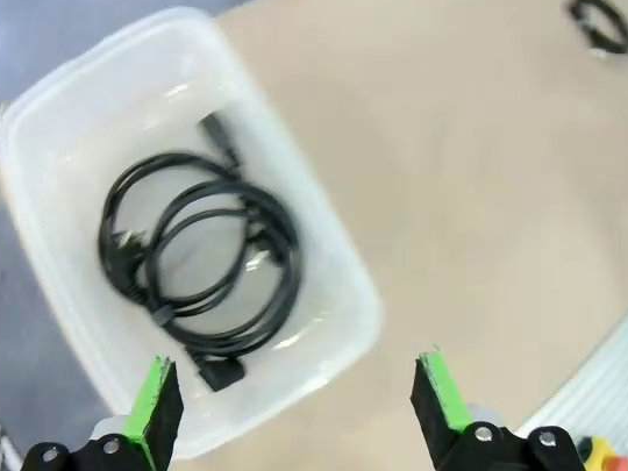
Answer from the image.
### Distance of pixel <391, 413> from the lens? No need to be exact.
0.41 m.

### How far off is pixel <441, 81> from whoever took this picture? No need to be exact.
0.47 m.

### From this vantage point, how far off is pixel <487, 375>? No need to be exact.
0.43 m.

